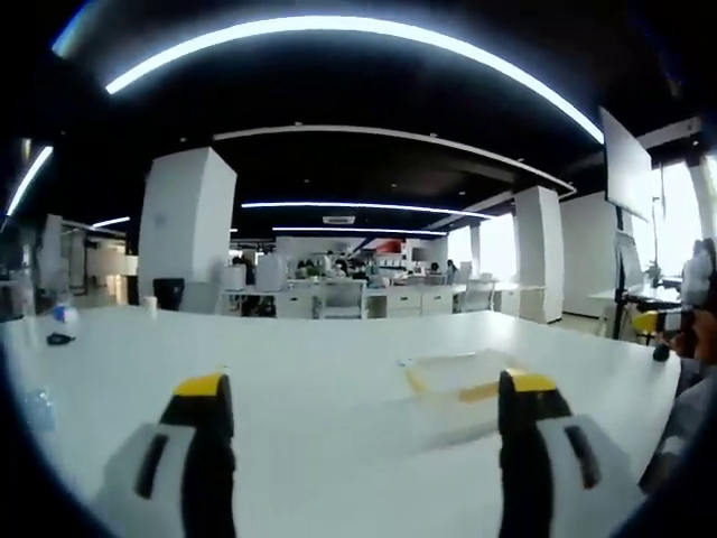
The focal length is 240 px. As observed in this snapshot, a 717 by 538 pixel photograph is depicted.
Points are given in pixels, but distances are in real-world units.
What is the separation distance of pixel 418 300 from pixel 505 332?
1828mm

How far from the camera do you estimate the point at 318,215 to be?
18.238ft

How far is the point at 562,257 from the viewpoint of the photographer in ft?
11.47

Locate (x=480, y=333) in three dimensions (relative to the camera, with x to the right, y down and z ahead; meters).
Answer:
(0.443, 0.247, 0.789)

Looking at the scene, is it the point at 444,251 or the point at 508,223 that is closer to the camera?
the point at 508,223

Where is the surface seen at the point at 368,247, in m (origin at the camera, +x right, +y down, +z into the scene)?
(0.130, -0.503, 5.698)

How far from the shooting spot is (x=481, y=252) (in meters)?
5.55

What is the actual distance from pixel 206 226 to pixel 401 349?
288.6 centimetres

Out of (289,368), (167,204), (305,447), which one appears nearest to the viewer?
(305,447)

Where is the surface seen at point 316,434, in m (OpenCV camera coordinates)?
(-0.067, 0.241, 0.276)

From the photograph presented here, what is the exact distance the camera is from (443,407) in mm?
341

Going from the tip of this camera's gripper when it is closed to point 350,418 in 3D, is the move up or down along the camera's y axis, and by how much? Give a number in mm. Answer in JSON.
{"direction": "down", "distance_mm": 191}

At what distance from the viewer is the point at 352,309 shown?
94.48 inches

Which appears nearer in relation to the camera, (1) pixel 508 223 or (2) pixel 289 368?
(2) pixel 289 368

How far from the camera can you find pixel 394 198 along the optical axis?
5.00m

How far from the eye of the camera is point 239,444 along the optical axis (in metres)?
0.22

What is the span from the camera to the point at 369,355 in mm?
628

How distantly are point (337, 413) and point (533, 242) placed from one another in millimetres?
4866

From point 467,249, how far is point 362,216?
9.263 feet

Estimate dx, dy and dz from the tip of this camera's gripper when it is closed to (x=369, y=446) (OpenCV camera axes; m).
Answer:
(0.011, 0.191, 0.128)

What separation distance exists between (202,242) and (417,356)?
283.7 cm

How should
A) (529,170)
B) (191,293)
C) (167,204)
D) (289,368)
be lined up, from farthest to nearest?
1. (529,170)
2. (167,204)
3. (191,293)
4. (289,368)

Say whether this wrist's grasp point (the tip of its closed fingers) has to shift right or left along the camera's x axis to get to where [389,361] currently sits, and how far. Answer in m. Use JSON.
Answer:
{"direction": "right", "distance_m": 0.072}

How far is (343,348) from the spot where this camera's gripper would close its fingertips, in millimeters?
609

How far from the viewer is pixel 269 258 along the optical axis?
8.049 feet

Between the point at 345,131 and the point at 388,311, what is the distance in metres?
2.28

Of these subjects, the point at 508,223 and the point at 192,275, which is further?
the point at 508,223
